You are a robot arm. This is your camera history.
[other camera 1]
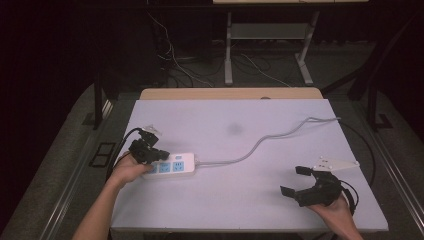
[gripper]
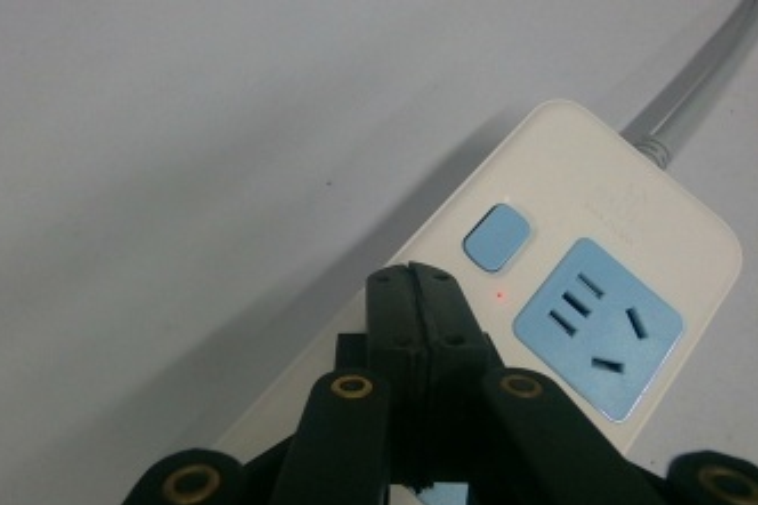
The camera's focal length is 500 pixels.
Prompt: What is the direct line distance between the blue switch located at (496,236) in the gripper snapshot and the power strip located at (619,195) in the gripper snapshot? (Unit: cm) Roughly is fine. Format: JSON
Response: {"estimate_cm": 4}

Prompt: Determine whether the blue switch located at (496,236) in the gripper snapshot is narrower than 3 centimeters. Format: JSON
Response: {"estimate": true}

